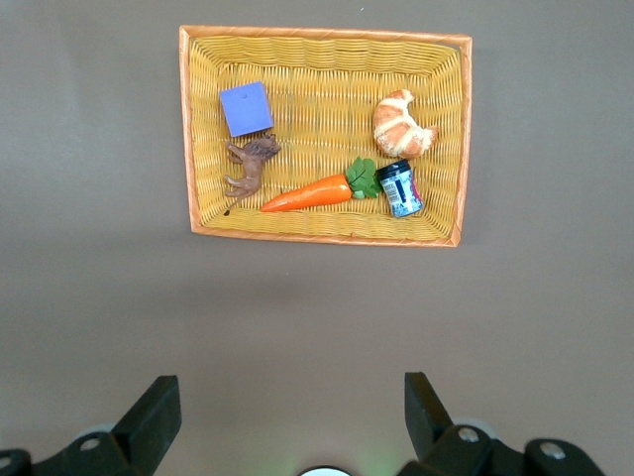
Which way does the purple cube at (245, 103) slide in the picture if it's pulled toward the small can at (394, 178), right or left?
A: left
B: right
B
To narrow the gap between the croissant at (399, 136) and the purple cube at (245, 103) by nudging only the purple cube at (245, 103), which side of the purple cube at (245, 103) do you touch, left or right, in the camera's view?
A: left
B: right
A
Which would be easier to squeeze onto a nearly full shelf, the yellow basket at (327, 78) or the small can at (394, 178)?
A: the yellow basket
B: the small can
B
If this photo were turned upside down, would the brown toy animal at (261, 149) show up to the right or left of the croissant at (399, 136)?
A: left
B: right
B
